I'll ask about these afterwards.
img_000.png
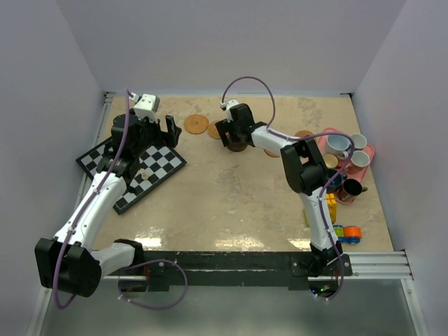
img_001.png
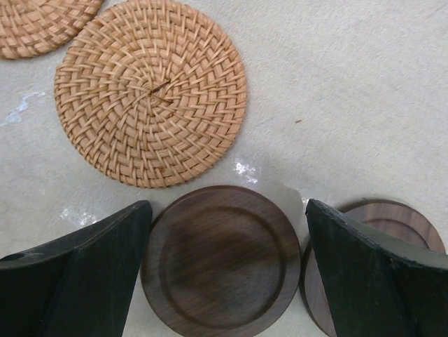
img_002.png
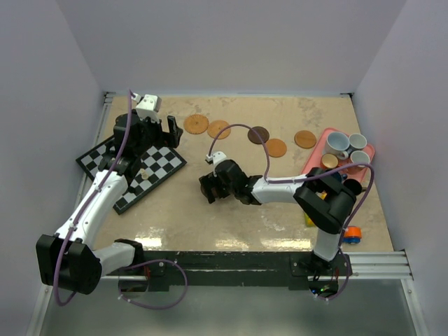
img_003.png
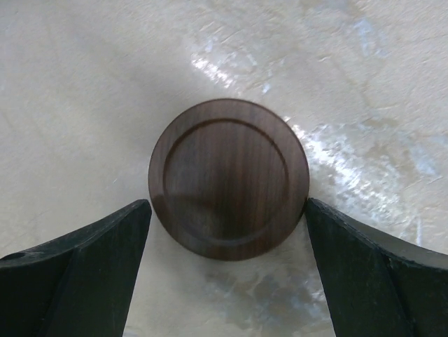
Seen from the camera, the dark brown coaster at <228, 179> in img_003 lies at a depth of 15.2 cm.
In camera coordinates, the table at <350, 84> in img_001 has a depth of 15.8 cm.
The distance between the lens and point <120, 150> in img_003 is 16.6 cm.
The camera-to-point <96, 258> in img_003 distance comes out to 9.0 cm.
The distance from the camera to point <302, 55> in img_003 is 14.8 cm.
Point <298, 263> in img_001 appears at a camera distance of 15.6 cm.
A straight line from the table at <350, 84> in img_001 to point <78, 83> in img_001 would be 14.9 cm long.
